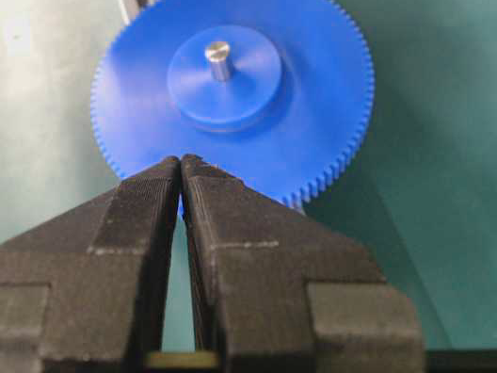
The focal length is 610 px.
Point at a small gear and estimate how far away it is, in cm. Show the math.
Pixel: (245, 72)
Opposite edges: (101, 61), (371, 107)
Size in the image = √((371 − 101)² + (107 − 61)²) = 274 px
Real size ≈ 14.5 cm
Distance from the camera = focal length × real size / size in the image = 610 × 14.5 / 274 = 32.3 cm
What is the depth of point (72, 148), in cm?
38.2
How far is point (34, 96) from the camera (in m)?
0.406
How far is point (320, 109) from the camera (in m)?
0.300
